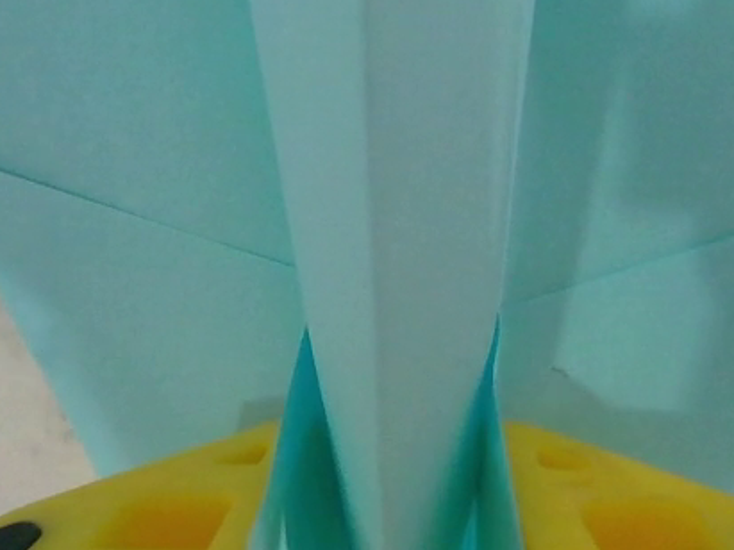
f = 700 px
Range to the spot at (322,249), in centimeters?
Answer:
That's 8.3 centimeters.
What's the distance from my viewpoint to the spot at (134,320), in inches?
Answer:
3.7 inches, roughly.
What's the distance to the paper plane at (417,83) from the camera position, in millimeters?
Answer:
It's about 76 millimeters away.
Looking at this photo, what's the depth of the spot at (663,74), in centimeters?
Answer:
Its depth is about 8.5 centimeters.
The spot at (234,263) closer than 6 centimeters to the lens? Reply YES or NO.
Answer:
NO
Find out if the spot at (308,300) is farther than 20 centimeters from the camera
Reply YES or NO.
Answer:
NO
